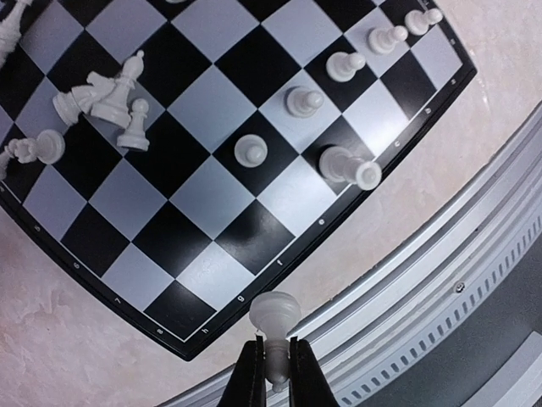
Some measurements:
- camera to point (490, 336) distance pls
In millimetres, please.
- 257 mm
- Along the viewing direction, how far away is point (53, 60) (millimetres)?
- 113 mm
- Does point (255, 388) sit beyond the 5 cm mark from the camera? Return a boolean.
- true
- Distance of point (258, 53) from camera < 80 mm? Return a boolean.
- false
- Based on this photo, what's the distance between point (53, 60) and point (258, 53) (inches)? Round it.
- 4 in
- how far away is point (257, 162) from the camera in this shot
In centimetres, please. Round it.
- 14 cm
